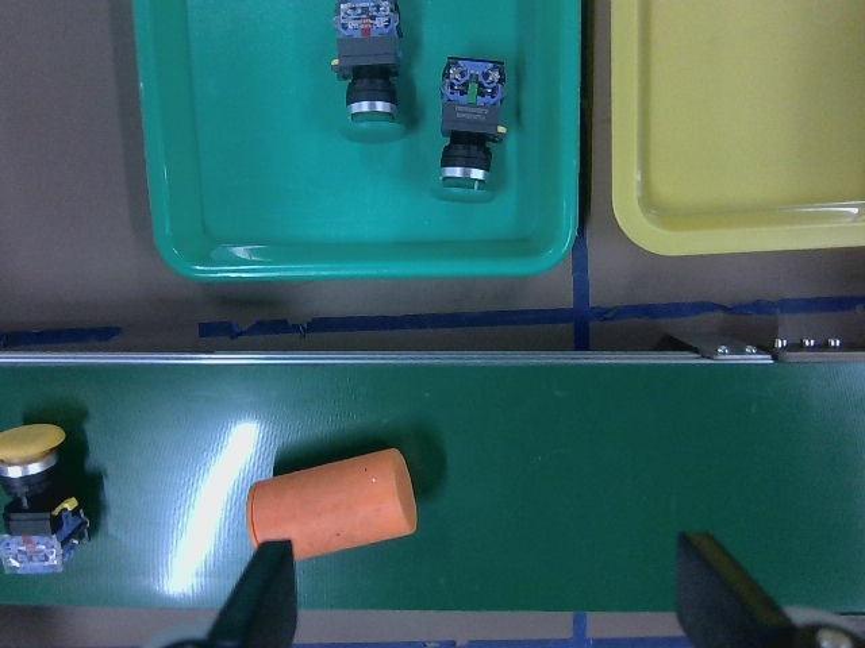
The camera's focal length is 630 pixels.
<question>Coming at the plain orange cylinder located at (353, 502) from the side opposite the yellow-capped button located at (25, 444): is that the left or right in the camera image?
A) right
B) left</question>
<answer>A</answer>
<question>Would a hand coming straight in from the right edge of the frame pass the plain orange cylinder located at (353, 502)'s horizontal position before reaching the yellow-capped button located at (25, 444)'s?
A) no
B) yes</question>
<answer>B</answer>
